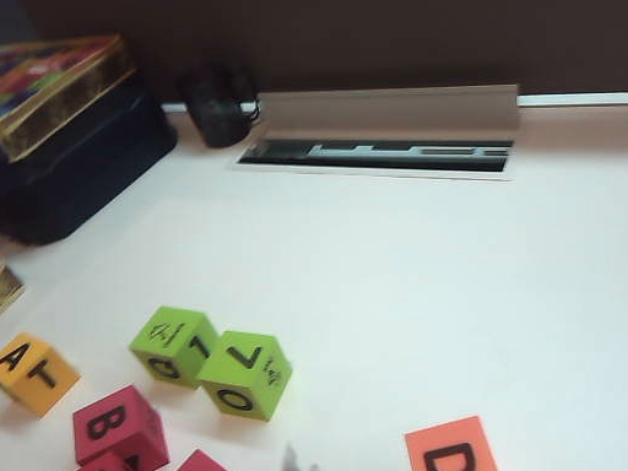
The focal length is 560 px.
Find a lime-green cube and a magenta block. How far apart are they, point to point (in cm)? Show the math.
Lime-green cube: at (244, 377), depth: about 43.5 cm
Magenta block: at (119, 423), depth: about 43.1 cm
Offset across the image: about 10.1 cm
Depth offset = 43.5 - 43.1 = 0.4 cm
Total distance = sqrt(offset across the image^2 + depth offset^2) = sqrt(10.1^2 + 0.4^2) = 10.1 cm
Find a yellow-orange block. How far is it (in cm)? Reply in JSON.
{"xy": [454, 469], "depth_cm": 34.4}
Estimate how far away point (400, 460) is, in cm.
41.1
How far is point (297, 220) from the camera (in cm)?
65.7
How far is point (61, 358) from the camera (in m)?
0.528
